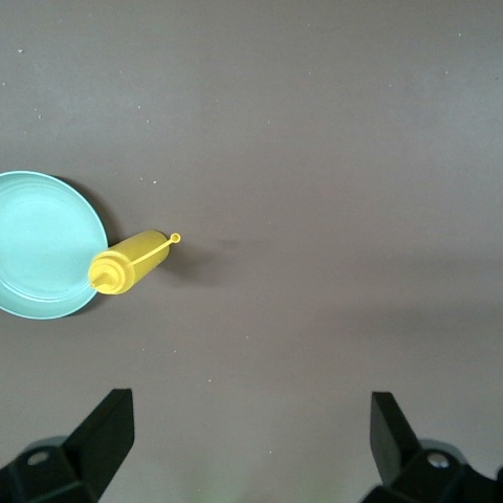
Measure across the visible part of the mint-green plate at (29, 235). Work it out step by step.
True size ≈ 19.6 cm
Edge pixels: (10, 312), (47, 175)
Size in the image = √((47 − 10)² + (312 − 175)²) = 142 px
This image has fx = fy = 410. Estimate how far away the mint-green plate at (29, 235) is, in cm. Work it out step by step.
Distance from the camera = focal length × true size ÷ size in the image = 410 × 19.6 ÷ 142 = 56.6 cm
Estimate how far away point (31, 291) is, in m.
0.560
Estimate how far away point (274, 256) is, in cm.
55.7
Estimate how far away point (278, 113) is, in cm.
51.8
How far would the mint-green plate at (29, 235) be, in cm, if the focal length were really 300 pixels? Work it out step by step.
Distance from the camera = focal length × true size ÷ size in the image = 300 × 19.6 ÷ 142 = 41.4 cm
